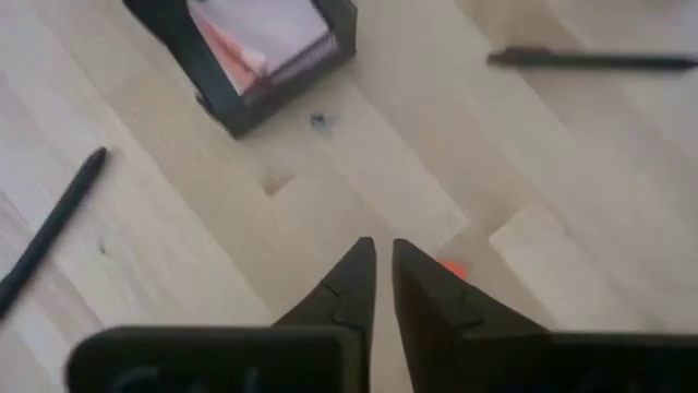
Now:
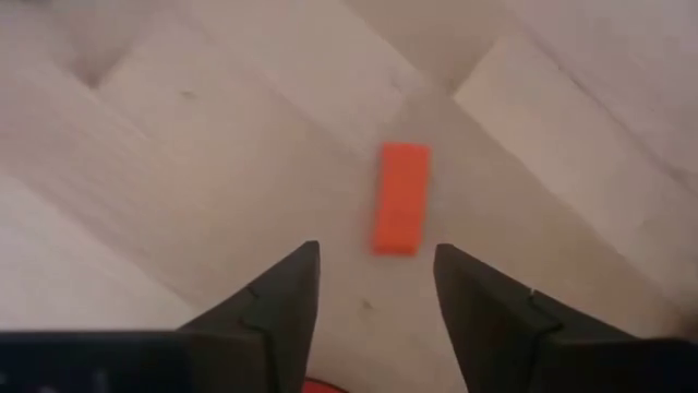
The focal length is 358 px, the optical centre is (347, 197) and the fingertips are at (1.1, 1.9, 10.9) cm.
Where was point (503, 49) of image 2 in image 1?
[528, 213]
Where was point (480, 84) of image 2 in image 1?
[509, 233]
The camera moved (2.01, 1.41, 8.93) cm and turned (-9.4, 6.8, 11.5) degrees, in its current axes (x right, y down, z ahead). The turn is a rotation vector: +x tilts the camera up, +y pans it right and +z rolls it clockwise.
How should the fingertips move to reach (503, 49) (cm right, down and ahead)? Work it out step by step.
Match in image 1: (528, 213)
Lens distortion: small
Without the rotation = (528, 213) rotated by (9.4, -6.8, -11.5) degrees = (474, 124)
Disparity in y = 124 - 49 = 75 px
Pixels from centre = 124 - 197 = -73 px
Depth = (focal length × move down - pixels from centre × move ahead) / disparity = (358 × 1.41 - (-73) × 8.93) / 75 = (504.78 - (-651.89)) / 75 = 1156.67 / 75 = 15.4 cm
Right of the camera = (x - centre x) × depth / focal length = (503 - 347) × 15.4 / 358 = 6.7 cm
Down from the camera = (y - centre y) × depth / focal length = (49 - 197) × 15.4 / 358 = -6.4 cm
From the fingertips = (right, down, depth) - fingertips = (6.7, -6.4, 15.4) - (1.1, 1.9, 10.9) = (5.6, -8.3, 4.5) cm
If I closed now, would that point be between the fingertips? no
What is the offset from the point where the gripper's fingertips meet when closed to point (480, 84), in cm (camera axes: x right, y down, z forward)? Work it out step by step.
Match in image 1: (509, 233)
Lens distortion: small
Without the rotation = (509, 233) rotated by (9.4, -6.8, -11.5) degrees = (459, 147)
Disparity in y = 147 - 84 = 63 px
Pixels from centre = 147 - 197 = -50 px
Depth = (focal length × move down - pixels from centre × move ahead) / disparity = (358 × 1.41 - (-50) × 8.93) / 63 = (504.78 - (-446.5)) / 63 = 951.28 / 63 = 15.1 cm
Right of the camera = (x - centre x) × depth / focal length = (480 - 347) × 15.1 / 358 = 5.6 cm
Down from the camera = (y - centre y) × depth / focal length = (84 - 197) × 15.1 / 358 = -4.8 cm
From the fingertips = (right, down, depth) - fingertips = (5.6, -4.8, 15.1) - (1.1, 1.9, 10.9) = (4.5, -6.7, 4.2) cm
If I closed now, would that point be between the fingertips? no
